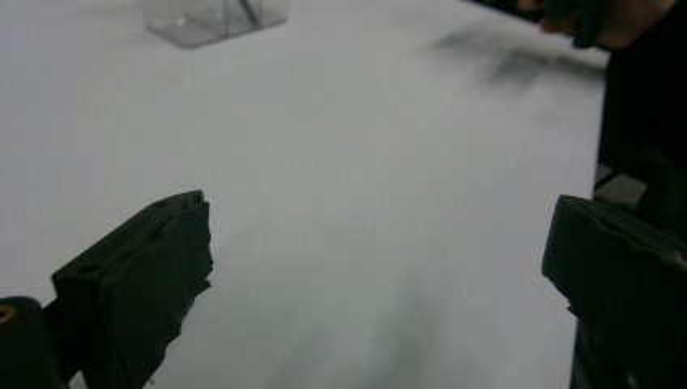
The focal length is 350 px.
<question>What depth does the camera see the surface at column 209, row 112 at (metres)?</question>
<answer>0.232 metres or so.</answer>
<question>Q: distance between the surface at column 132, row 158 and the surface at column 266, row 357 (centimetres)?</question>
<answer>Roughly 13.3 centimetres.</answer>
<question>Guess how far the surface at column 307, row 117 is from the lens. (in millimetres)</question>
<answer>Around 249 millimetres.</answer>
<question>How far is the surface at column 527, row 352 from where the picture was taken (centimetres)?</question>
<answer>The surface at column 527, row 352 sits about 15.3 centimetres away.</answer>
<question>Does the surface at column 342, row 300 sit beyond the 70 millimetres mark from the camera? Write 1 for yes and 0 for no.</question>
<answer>1</answer>
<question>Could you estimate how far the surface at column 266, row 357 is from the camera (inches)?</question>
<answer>I'd estimate 5.2 inches.</answer>
